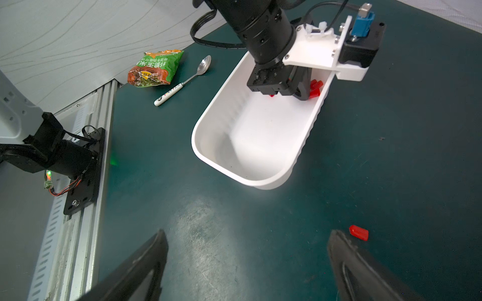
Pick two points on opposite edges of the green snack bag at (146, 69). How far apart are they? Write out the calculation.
Real size ≈ 12.4 cm
Endpoints: (129, 71), (177, 66)
Size in pixels = √((177 - 129)² + (71 - 66)²) = 48 px
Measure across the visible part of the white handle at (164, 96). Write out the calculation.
Real size ≈ 8.7 cm
Endpoints: (154, 104), (182, 84)
Size in pixels = √((182 - 154)² + (104 - 84)²) = 34 px
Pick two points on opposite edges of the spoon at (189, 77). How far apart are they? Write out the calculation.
Real size ≈ 18.1 cm
Endpoints: (157, 105), (210, 60)
Size in pixels = √((210 - 157)² + (105 - 60)²) = 70 px
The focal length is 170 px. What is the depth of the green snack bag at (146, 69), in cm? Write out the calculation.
Depth = focal length × real size / size in pixels = 170 × 12.4 / 48 = 43.9 cm
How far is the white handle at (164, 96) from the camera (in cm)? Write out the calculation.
Depth = focal length × real size / size in pixels = 170 × 8.7 / 34 = 43.5 cm
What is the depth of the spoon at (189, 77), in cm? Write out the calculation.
Depth = focal length × real size / size in pixels = 170 × 18.1 / 70 = 44.0 cm
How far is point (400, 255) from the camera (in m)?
0.189
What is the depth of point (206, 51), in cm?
51.5
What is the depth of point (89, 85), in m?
0.559
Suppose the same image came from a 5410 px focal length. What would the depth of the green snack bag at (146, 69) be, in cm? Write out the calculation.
Depth = focal length × real size / size in pixels = 5410 × 12.4 / 48 = 1397.6 cm
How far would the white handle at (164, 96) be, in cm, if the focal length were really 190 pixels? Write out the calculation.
Depth = focal length × real size / size in pixels = 190 × 8.7 / 34 = 48.6 cm
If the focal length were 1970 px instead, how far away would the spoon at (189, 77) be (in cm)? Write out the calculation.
Depth = focal length × real size / size in pixels = 1970 × 18.1 / 70 = 509.4 cm
